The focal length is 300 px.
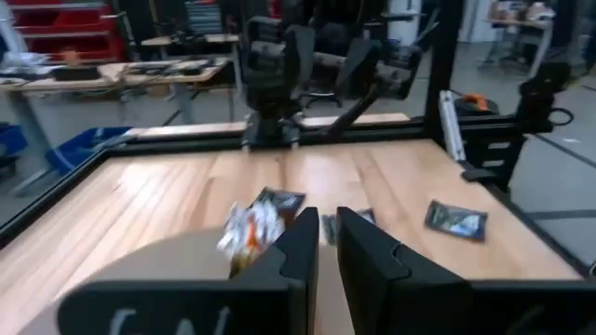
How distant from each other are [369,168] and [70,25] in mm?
4528

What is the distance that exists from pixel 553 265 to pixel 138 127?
11.186 feet

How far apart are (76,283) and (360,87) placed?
39.2cm

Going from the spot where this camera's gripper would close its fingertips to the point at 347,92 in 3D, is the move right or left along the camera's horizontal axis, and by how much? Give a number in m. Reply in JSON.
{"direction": "right", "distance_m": 0.035}

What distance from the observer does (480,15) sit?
14.914ft

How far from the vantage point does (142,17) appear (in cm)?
368.3

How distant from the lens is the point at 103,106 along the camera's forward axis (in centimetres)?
373.4

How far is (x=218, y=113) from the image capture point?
128.98 inches

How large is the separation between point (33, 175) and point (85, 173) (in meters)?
2.33

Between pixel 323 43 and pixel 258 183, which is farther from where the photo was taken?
pixel 258 183

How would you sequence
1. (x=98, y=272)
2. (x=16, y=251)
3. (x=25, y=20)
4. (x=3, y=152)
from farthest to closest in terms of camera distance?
1. (x=25, y=20)
2. (x=3, y=152)
3. (x=16, y=251)
4. (x=98, y=272)

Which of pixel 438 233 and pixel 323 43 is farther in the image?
pixel 438 233

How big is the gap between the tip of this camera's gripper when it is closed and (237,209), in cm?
24.1

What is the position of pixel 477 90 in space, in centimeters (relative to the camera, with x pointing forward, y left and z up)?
(335.2, -198.1, 89.2)

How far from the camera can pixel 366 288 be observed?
71 millimetres

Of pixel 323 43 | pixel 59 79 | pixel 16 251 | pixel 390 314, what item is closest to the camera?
pixel 390 314

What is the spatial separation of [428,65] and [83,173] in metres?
0.71

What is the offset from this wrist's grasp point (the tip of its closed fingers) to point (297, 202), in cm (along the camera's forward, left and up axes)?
(35.9, 1.5, -3.1)

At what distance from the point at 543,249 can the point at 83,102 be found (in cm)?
482.2

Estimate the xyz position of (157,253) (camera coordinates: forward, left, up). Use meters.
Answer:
(0.386, 0.184, -0.108)

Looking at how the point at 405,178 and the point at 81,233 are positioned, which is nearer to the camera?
the point at 81,233

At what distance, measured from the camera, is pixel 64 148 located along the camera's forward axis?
2.39 m

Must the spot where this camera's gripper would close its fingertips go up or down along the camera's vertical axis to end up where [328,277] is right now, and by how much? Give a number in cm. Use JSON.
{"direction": "down", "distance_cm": 10.3}

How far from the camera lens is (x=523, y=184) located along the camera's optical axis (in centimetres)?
204.3

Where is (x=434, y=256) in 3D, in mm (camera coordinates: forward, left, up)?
(363, -162, -104)

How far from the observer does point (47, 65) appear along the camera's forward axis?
2.01 meters

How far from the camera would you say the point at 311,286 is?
75 millimetres
